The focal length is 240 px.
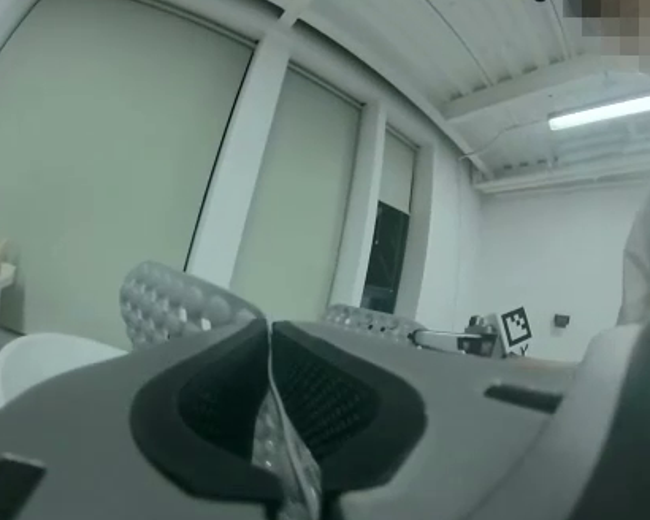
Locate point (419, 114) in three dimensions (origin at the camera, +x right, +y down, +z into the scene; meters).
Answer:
(0.940, -1.290, 1.947)

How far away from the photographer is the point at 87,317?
823mm

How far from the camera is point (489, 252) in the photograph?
9.318 feet

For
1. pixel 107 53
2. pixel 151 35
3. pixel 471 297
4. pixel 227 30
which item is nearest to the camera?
pixel 107 53

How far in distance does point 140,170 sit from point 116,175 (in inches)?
4.87

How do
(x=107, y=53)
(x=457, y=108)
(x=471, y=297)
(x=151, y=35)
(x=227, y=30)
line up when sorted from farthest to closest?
(x=471, y=297) > (x=457, y=108) > (x=227, y=30) > (x=151, y=35) > (x=107, y=53)

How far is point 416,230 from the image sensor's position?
2.226 meters

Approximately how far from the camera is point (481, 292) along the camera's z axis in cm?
285.1

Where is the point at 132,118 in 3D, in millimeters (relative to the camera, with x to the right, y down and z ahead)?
(-959, -691, 802)

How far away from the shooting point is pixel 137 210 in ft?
2.985

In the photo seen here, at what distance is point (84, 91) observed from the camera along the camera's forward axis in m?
0.606

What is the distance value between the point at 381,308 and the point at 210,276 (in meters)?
1.637

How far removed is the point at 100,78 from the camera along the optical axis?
63.8cm

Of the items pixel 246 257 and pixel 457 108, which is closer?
pixel 246 257

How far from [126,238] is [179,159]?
1.636 feet

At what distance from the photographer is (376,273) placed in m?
2.141

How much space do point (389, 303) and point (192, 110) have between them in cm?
220.9

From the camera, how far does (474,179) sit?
274.2 cm

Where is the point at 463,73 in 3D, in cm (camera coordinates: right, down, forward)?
(121.0, -139.6, 148.3)

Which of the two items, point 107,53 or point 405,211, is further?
point 405,211

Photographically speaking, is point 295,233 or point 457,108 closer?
point 295,233

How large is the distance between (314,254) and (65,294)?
1453 mm

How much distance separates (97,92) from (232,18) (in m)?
0.939
